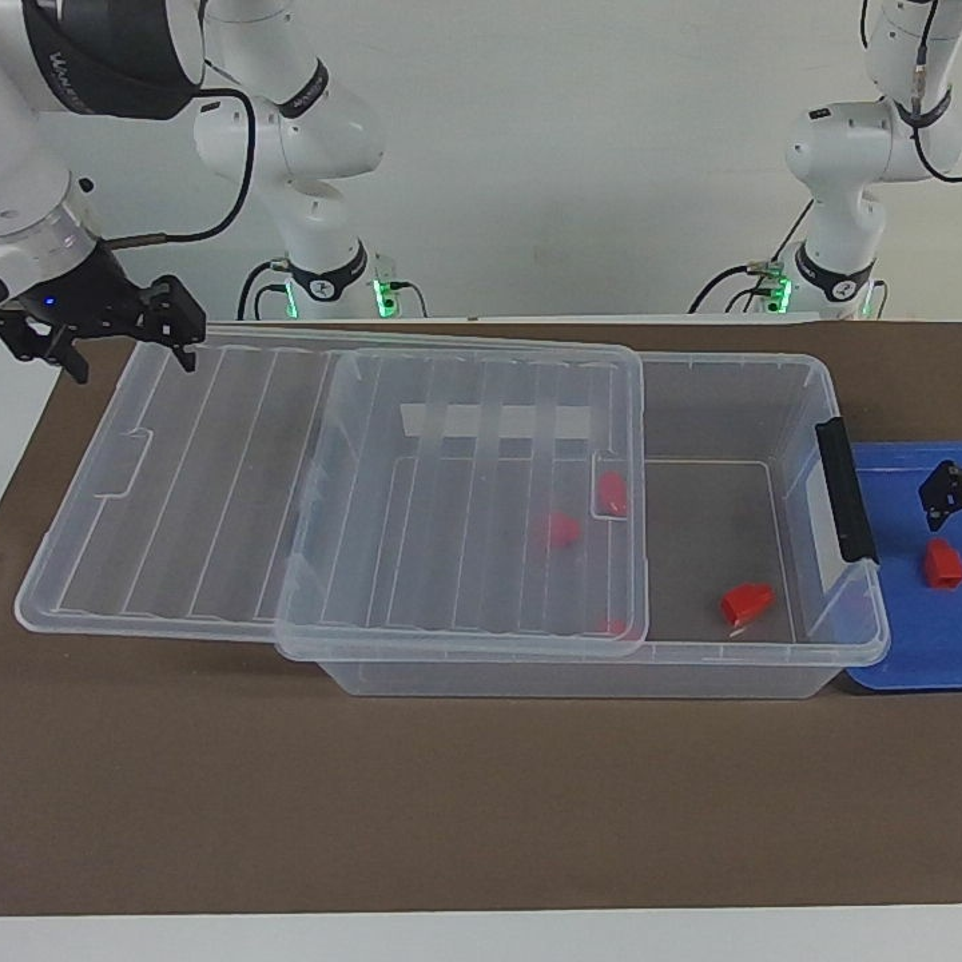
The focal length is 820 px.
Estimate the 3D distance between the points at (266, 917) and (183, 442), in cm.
48.0
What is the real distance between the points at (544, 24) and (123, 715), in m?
1.316
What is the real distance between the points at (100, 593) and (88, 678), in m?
0.199
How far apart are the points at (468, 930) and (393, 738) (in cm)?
20.5
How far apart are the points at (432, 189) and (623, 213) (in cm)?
42.2
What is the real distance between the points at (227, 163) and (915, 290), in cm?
161.3
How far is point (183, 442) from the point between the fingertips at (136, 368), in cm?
15.2
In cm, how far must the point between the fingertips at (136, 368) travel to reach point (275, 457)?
16.6
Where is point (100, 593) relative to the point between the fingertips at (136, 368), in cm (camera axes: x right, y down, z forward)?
-5.3, 20.8, 3.6
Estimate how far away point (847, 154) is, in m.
1.114
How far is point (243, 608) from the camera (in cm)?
75.7
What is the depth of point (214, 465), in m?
0.850
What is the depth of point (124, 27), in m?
0.500
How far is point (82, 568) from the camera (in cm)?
77.7
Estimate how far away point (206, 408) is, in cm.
89.8
